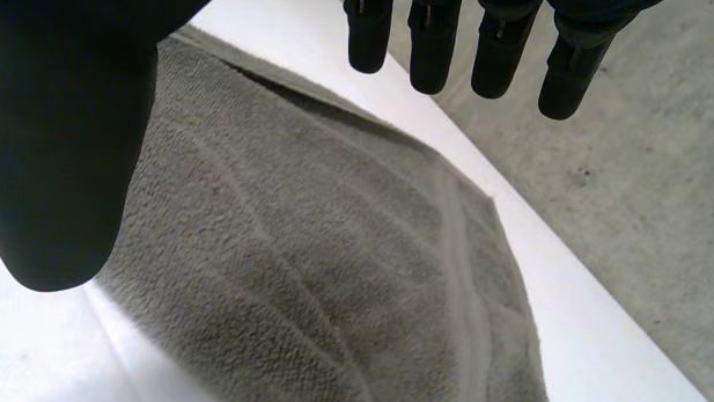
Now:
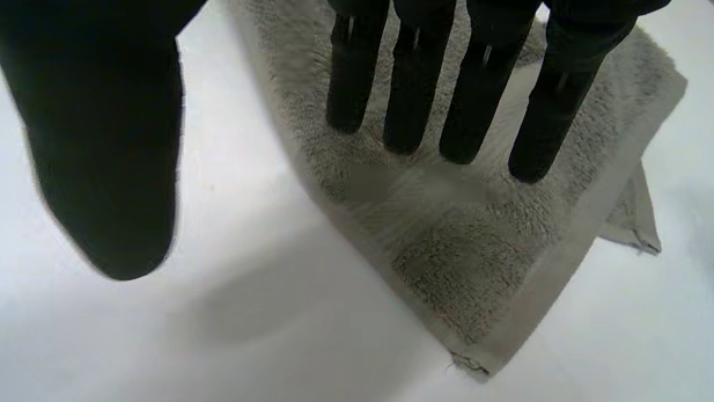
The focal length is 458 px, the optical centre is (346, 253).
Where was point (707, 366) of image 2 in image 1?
out of view
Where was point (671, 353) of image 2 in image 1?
out of view
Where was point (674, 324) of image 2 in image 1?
out of view
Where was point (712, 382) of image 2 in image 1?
out of view
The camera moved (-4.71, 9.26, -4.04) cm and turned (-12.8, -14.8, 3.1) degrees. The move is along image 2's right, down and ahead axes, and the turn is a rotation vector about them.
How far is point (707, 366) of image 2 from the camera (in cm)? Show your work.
Match in image 1: out of view, so can't triangulate
Estimated depth ~ 23.4 cm
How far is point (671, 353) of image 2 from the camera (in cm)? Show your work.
Match in image 1: out of view, so can't triangulate
Estimated depth ~ 23.1 cm
